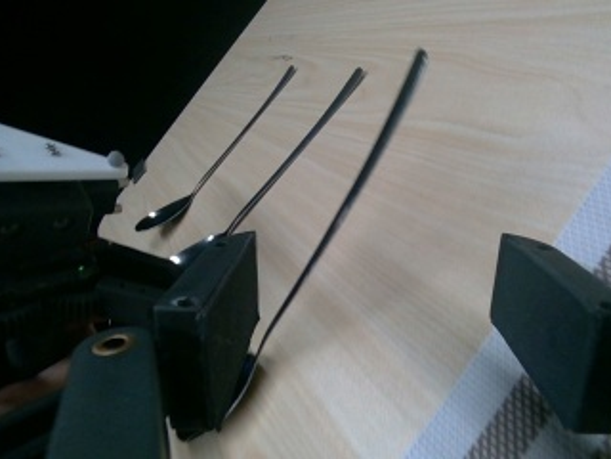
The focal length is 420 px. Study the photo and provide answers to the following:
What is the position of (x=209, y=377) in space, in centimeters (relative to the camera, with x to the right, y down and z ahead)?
(-1.6, 2.5, 7.1)

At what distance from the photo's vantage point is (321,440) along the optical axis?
14.4 centimetres

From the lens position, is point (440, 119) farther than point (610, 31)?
Yes

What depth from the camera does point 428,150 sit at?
180 mm

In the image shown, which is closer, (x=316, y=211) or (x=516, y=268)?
(x=516, y=268)

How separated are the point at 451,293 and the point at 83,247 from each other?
0.571 feet

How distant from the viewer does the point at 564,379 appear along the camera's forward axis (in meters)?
0.07

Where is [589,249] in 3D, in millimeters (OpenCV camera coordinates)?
(81, 6, 112)

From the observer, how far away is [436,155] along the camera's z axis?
0.17 m

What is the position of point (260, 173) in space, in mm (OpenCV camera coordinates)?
(-30, -38, 287)

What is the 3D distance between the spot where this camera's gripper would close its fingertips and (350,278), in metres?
0.07

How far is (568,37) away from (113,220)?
0.47m

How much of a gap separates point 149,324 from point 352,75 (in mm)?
186

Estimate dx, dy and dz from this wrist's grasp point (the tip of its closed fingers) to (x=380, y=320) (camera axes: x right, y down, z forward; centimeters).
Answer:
(1.1, 2.7, 4.1)

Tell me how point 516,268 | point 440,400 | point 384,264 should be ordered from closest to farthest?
point 516,268
point 440,400
point 384,264

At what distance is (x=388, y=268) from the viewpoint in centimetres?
16.2

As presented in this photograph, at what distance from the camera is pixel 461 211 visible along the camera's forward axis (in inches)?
5.97

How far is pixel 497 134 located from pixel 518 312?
0.314 feet

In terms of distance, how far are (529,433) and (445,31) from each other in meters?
0.20

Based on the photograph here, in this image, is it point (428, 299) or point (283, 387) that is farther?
point (283, 387)

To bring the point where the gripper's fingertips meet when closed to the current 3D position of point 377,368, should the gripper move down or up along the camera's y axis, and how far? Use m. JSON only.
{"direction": "down", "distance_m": 0.042}

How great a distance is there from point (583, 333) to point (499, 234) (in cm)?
7.5

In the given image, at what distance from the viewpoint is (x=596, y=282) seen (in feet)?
0.23

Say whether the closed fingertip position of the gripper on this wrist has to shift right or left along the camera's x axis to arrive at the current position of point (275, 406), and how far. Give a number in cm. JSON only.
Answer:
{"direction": "left", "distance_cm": 2.9}

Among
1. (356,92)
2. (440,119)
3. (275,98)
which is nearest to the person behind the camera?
(440,119)

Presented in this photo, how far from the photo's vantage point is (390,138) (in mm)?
205

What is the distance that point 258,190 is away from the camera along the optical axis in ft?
0.90
